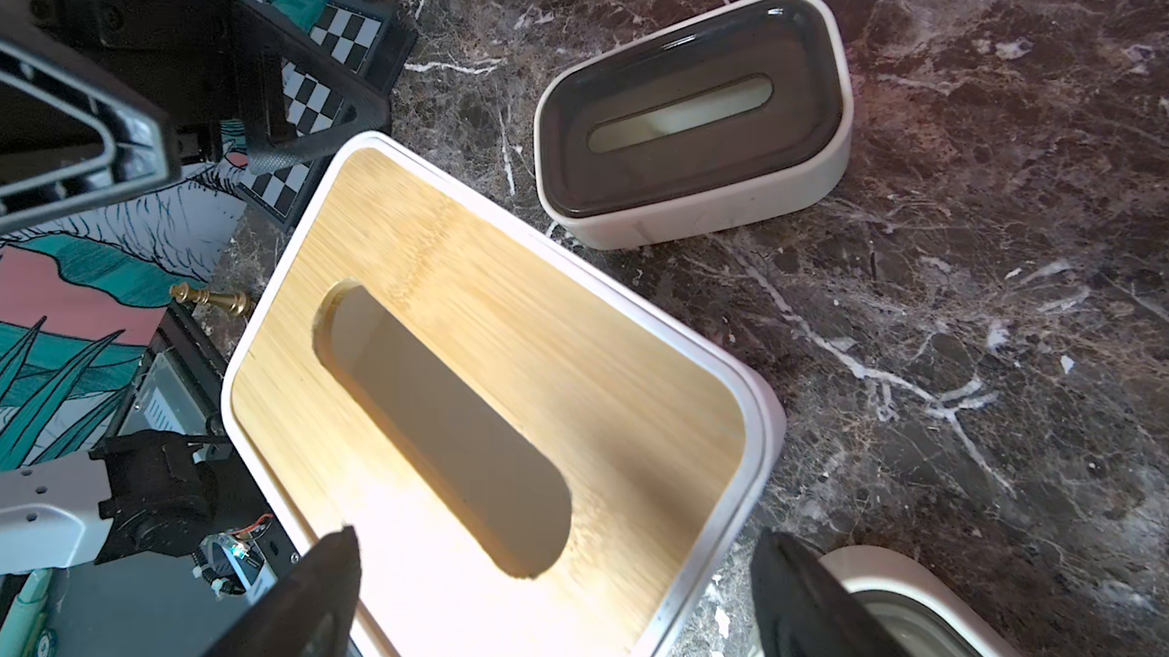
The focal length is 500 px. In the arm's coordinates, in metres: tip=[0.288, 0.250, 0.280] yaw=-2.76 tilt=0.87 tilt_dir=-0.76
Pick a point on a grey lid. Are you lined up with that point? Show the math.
Grey lid: pixel (766, 40)
Where the gripper would land if lowered straight down: (608, 531)
Gap right in the image ≈ 0.052 m
Gap up in the image ≈ 0.241 m
Image right, in the arm's axes = (cos(yaw), sin(yaw)) = (cos(-2.76), sin(-2.76)) = (-0.928, -0.372)
Image up, in the arm's axes = (-sin(yaw), cos(yaw)) = (0.372, -0.928)
Move = gap right × image right + gap up × image up = 0.052 × (-0.928, -0.372) + 0.241 × (0.372, -0.928) = (0.041, -0.243) m
Goal = tip + move = (0.288, 0.250) + (0.041, -0.243) = (0.329, 0.007) m
Length of the move = √(0.041² + (-0.243)²) = 0.246 m
Lined up (within 0.02 m)? 0.246 ≥ 0.02, so no
